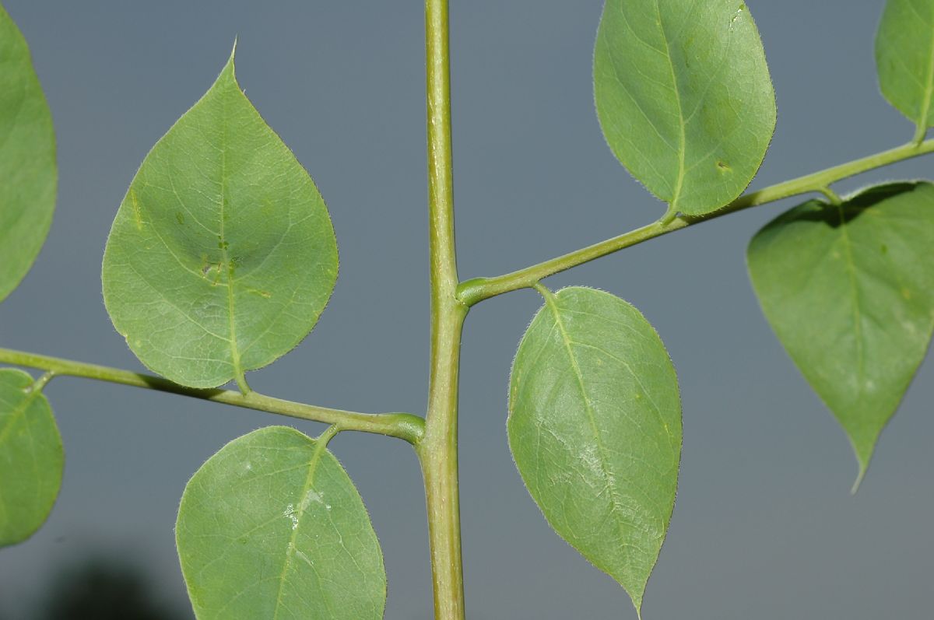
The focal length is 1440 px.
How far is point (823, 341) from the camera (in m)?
0.247
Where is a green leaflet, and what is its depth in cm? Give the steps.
Location: (218, 246)
Edge pixels: (201, 387), (232, 56)
Span in pixels = sqrt((232 - 201)^2 + (387 - 56)^2) = 332 px
Physical span: about 5.1 cm
Distance = focal length * physical span / span in pixels = 1440 * 5.1 / 332 = 22.1 cm
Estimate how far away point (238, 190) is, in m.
0.218
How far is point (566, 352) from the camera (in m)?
0.227
